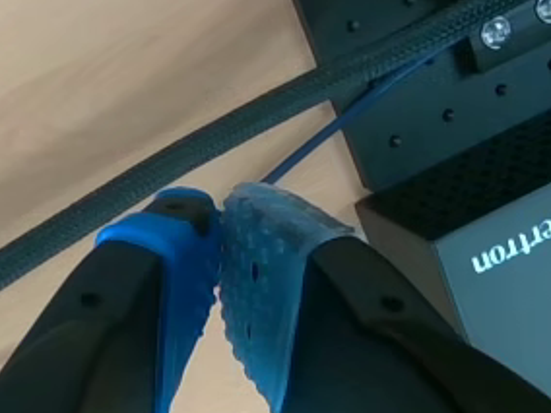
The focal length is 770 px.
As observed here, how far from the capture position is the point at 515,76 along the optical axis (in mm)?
399

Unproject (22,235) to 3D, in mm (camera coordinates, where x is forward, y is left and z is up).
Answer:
(316, 108, -13)

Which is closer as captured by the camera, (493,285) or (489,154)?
(493,285)

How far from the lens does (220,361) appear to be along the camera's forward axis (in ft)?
1.293

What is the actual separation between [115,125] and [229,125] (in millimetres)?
55

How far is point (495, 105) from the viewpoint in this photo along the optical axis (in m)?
0.400

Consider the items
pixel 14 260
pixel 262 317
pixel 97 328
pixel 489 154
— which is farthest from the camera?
pixel 489 154

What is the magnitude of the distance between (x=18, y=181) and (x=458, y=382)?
0.292 m

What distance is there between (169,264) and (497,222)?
0.819 feet

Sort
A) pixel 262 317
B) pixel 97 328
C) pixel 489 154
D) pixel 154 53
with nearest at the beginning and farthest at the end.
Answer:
1. pixel 97 328
2. pixel 262 317
3. pixel 154 53
4. pixel 489 154

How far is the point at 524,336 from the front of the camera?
349mm

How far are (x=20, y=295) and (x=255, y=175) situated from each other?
12.6 cm

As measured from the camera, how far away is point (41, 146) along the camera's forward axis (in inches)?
13.26

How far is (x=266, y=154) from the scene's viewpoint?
37.3 cm

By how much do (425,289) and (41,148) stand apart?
184 millimetres

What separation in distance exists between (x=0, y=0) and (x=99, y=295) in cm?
26.6

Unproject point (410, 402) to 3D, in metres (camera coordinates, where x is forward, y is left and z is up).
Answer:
(0.083, -0.014, -0.020)

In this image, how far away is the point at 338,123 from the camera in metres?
0.376

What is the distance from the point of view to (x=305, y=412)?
10.9cm

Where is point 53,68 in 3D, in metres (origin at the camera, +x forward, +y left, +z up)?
(0.331, 0.099, 0.062)

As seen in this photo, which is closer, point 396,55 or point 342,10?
point 396,55

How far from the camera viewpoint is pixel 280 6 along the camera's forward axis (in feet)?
1.182

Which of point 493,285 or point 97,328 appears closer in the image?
point 97,328
